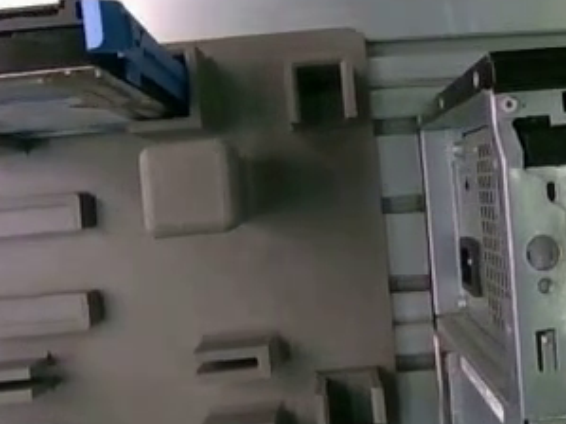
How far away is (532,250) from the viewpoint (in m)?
0.20

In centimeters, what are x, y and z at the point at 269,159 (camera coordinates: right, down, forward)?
(-0.6, -2.6, 37.0)

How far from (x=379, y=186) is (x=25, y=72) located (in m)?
0.19

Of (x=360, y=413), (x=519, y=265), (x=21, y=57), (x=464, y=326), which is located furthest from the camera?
(x=360, y=413)

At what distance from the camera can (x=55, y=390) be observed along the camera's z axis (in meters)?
0.38

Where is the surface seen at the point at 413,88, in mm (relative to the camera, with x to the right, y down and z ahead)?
(66, -63, 372)

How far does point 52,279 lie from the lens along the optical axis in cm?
37.7

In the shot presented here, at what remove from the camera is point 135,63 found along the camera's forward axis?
0.817 ft

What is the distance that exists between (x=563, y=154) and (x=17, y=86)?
16.5cm

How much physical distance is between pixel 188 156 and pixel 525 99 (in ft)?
0.34

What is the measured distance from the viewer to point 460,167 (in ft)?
1.12

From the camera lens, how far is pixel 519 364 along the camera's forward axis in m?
0.20

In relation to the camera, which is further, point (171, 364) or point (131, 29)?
point (171, 364)

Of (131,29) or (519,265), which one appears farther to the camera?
(131,29)

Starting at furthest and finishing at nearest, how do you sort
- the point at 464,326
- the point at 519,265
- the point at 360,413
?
1. the point at 360,413
2. the point at 464,326
3. the point at 519,265

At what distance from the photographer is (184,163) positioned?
235 millimetres

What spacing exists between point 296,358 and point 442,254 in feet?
0.29

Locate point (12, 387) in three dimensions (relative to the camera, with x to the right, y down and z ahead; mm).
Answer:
(-125, 81, 364)

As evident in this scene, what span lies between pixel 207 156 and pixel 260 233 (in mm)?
141

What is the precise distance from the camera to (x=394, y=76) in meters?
0.37

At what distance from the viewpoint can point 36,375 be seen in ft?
1.20

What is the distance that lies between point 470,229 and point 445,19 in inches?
4.41

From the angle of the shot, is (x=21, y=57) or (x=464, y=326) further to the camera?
(x=464, y=326)
